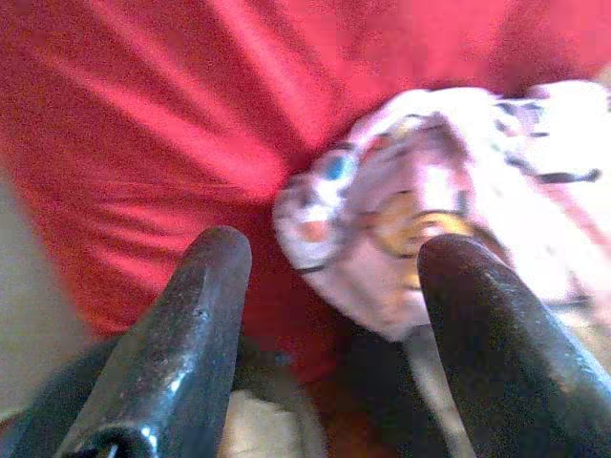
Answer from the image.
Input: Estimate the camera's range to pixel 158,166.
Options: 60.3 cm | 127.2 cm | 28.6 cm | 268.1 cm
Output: 28.6 cm
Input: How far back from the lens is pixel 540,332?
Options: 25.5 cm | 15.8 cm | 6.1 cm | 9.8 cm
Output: 6.1 cm
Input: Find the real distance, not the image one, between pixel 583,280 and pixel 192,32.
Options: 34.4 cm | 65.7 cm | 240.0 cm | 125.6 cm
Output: 34.4 cm
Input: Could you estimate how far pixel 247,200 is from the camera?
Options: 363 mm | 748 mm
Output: 363 mm
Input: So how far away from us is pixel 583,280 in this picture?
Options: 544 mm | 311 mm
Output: 311 mm
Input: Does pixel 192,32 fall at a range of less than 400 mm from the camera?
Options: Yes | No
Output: Yes
